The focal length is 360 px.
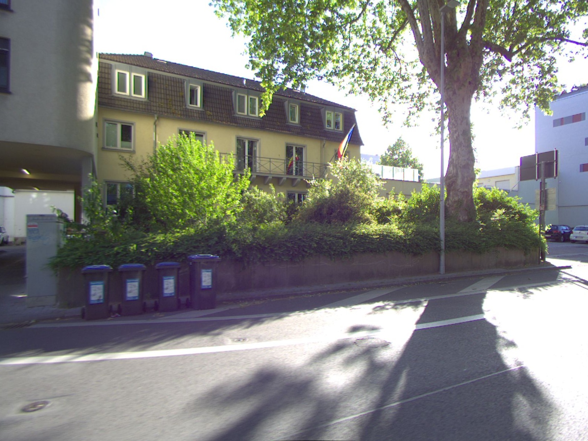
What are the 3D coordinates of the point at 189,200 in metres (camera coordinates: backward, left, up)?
(-9.21, 2.59, 0.47)

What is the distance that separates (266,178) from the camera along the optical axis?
2374cm

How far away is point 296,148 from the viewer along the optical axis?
2651 cm

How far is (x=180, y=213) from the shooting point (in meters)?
9.98

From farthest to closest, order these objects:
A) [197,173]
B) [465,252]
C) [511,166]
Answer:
1. [511,166]
2. [465,252]
3. [197,173]

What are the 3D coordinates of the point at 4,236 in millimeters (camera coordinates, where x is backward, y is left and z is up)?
(-31477, 23835, -1235)

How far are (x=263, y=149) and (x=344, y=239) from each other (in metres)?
15.5

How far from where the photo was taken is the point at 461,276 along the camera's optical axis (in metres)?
11.7

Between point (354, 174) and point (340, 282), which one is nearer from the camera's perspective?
point (340, 282)

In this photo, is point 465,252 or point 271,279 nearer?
point 271,279

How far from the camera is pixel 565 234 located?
2837 centimetres

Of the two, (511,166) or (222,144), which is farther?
(511,166)

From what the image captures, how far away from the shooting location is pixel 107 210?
25.6 ft

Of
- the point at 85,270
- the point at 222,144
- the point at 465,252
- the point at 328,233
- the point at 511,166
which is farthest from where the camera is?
the point at 511,166

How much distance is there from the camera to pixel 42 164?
1405cm

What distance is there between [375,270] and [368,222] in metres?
2.20

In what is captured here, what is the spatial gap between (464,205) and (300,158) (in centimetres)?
1401

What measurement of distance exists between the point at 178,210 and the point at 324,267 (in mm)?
4411

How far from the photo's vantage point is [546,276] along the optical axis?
11.2m

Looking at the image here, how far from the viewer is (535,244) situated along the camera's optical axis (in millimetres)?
14944

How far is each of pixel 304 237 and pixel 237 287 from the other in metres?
2.33

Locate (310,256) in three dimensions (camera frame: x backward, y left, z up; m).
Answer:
(-9.82, -0.47, -0.94)

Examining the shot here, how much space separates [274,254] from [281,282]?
2.47 feet
